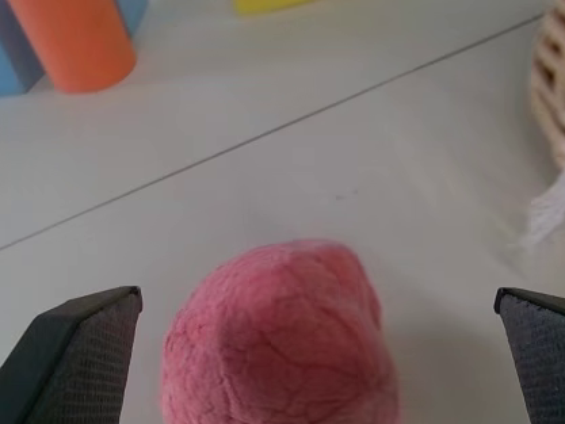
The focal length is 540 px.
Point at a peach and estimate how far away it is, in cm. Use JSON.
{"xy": [279, 381], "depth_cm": 11.1}
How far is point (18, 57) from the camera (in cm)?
31.2
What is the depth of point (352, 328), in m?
0.116
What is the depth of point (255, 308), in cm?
11.7
